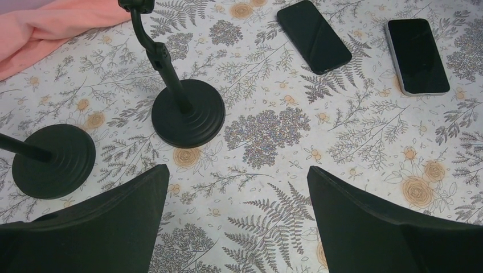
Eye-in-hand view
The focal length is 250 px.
Q: Lateral shift needed to align the end effector with the phone at (x=324, y=51)?
a: 0.138 m to the left
b: 0.138 m to the right
A: b
Q: Does the pole at (x=11, y=144) lie on the left-hand or right-hand side of the gripper?
a: right
b: left
A: b
Q: What's the distance from my viewpoint to the pole at (x=11, y=144)?
a: 1.155 m
b: 0.143 m
c: 0.575 m
d: 0.286 m
A: d
Q: Work out how far the gripper fingertips are from the black folding stand at (x=52, y=165).
a: 0.330 m
b: 0.155 m
c: 0.226 m
d: 0.481 m
A: a
